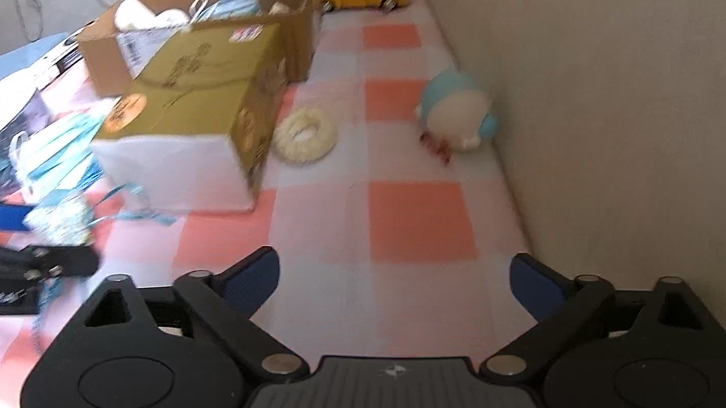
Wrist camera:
**Is the pale blue plush toy narrow enough to grasp if the fingers open to 3 cm?**
no

**In the frame, is the cardboard box near column 188, row 134 to the right or to the left of the pale blue plush toy?**
left

